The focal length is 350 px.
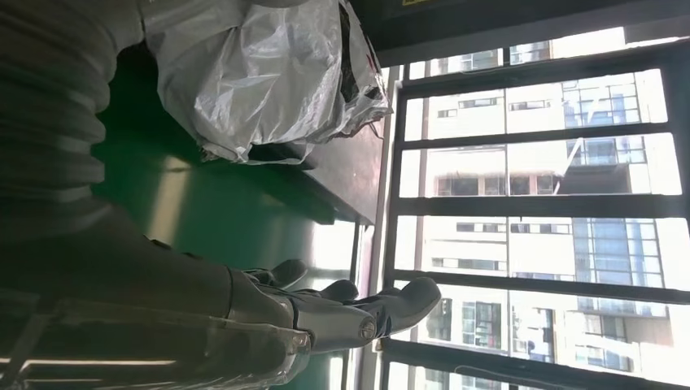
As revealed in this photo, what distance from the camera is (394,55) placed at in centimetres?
50.8

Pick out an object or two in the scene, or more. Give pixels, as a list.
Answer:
- package (260,72)
